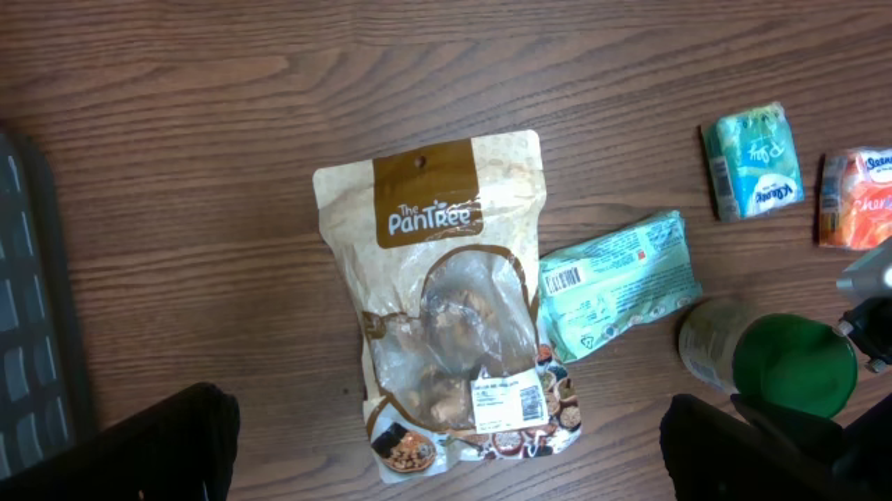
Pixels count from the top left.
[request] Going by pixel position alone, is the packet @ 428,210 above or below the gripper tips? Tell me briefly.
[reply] The packet @ 428,210 appears above the gripper tips in the picture.
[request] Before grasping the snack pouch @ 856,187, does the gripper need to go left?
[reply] No.
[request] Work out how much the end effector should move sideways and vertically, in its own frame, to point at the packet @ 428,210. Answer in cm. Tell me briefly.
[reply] You'd move 1.2 centimetres left and 3.2 centimetres down.
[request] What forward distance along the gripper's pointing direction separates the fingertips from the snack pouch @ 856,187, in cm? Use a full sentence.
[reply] The snack pouch @ 856,187 lies ahead of the gripper tips, along the gripper axis, by 25.0 centimetres.
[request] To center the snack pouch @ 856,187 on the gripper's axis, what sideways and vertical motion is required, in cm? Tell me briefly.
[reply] Go 30.3 centimetres right and 3.1 centimetres down.
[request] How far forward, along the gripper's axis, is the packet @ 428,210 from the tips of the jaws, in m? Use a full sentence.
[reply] The approach depth from the fingertips to the packet @ 428,210 is about 0.201 metres.
